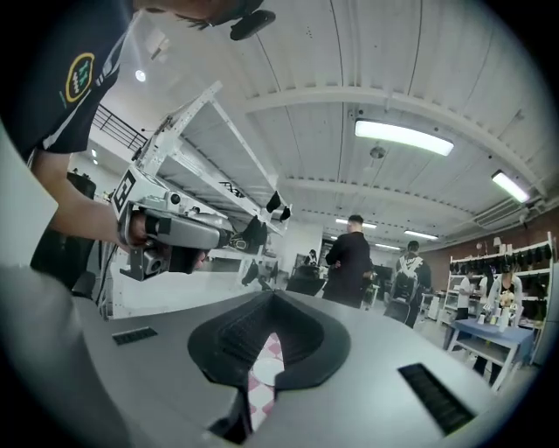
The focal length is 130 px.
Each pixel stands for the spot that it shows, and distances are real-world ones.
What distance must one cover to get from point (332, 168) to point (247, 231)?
2.129 meters

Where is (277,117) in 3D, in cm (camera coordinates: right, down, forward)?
(-1.8, -154.4, 165.3)

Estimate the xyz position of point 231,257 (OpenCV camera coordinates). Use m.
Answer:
(-0.392, 0.299, 1.053)

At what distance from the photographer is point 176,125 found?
0.456 meters

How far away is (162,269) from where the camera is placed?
15.7 cm

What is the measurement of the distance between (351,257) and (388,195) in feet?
7.385

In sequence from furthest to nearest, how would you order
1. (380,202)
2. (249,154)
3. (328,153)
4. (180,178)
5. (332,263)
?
(380,202)
(328,153)
(332,263)
(249,154)
(180,178)

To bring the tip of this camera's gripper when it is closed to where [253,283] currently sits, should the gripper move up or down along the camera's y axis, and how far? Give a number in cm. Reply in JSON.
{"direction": "down", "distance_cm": 71.0}

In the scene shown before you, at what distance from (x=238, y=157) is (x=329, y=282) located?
59.98 inches

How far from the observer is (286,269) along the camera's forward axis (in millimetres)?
5333

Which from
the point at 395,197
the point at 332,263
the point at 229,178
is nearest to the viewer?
the point at 332,263

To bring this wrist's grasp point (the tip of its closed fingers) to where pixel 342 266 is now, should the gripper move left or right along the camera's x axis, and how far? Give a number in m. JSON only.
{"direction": "right", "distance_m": 0.646}

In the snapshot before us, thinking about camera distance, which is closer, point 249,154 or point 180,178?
point 180,178

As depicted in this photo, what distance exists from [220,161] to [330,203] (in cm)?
327.5

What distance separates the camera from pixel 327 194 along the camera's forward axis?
130.04 inches

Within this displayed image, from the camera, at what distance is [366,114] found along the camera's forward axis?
1.166 metres

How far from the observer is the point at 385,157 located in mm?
1644

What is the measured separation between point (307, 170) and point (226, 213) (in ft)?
6.367

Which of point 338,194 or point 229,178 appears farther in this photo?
point 338,194

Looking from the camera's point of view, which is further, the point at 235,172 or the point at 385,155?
the point at 385,155

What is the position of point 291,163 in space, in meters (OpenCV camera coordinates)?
(0.266, -1.230, 2.614)

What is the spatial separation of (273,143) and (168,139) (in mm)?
2077

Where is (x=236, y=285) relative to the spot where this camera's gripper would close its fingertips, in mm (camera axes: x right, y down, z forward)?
(-454, 641, 1215)

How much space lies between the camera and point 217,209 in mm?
1537

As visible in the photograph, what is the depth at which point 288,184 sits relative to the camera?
3.110 meters

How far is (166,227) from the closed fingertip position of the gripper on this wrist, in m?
0.135

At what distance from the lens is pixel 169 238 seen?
0.425 feet
